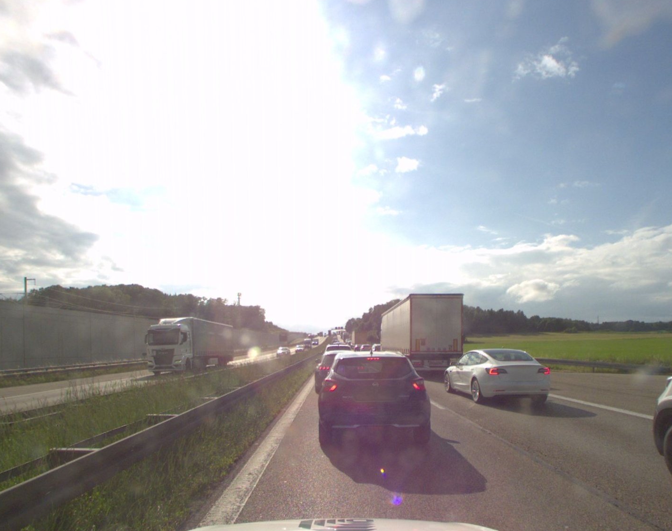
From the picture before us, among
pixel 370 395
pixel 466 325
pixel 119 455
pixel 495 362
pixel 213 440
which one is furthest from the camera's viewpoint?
pixel 466 325

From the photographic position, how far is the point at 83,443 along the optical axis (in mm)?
4032

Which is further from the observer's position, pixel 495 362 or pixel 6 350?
pixel 6 350

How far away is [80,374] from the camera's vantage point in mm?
32089

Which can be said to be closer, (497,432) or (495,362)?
(497,432)

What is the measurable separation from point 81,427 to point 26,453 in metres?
0.48

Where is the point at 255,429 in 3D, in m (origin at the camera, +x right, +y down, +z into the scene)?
(-1.43, 2.82, 7.65)

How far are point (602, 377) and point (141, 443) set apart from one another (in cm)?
2210

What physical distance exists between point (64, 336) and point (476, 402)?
134 feet

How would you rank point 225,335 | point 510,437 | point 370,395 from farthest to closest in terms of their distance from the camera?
1. point 225,335
2. point 510,437
3. point 370,395

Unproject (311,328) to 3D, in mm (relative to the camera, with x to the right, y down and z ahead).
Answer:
(-385, 940, 6800)

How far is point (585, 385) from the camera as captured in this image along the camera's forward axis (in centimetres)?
1614

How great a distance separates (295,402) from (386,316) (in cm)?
2072

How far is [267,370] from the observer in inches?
584

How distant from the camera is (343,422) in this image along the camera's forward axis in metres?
6.42

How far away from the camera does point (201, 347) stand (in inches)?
1384

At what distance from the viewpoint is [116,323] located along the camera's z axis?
51.2m

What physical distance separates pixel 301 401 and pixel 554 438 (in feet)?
23.5

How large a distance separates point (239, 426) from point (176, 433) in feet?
6.49

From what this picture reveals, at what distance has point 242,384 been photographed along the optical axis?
972cm

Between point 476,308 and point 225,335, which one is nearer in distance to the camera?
point 476,308

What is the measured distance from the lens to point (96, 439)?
437 centimetres

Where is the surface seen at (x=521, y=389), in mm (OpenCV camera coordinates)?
(4573, 3023, 11002)
